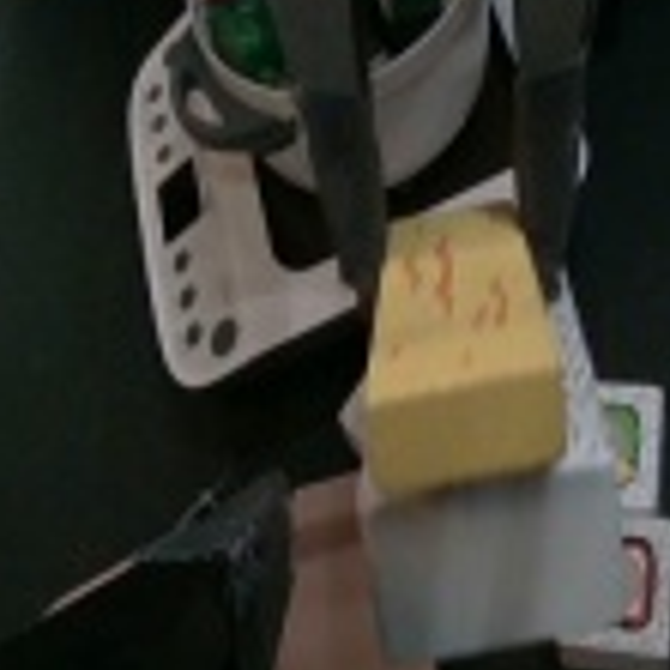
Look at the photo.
<question>What is the depth value of the spot at pixel <328, 431>?
Options: 212 millimetres | 667 millimetres | 376 millimetres</question>
<answer>376 millimetres</answer>
<question>Camera distance of the spot at pixel <15, 522>?
Options: 398 millimetres | 798 millimetres</question>
<answer>398 millimetres</answer>
<question>What's the range from the camera to the spot at pixel <214, 123>?
Options: 91 millimetres | 181 millimetres | 46 millimetres | 361 millimetres</question>
<answer>361 millimetres</answer>
<question>distance the spot at pixel <39, 467> and the spot at pixel <286, 268>
Options: 210 millimetres | 121 millimetres | 363 millimetres</question>
<answer>121 millimetres</answer>
<question>Estimate how far from the lens the spot at pixel <39, 473> is.
Options: 847 millimetres | 1770 millimetres | 194 millimetres | 405 millimetres</question>
<answer>405 millimetres</answer>
<question>What is the direct line distance between the spot at pixel <666, 153> and the spot at pixel <214, 123>?
Options: 185 millimetres | 302 millimetres</question>
<answer>185 millimetres</answer>
<question>Next, the distance between the spot at pixel <15, 522> and the spot at pixel <328, 431>.
Options: 131 millimetres | 247 millimetres | 467 millimetres | 69 millimetres</question>
<answer>131 millimetres</answer>
<question>How far does the camera sit from the spot at pixel <39, 467>?
Options: 407 millimetres | 827 millimetres</question>
<answer>407 millimetres</answer>
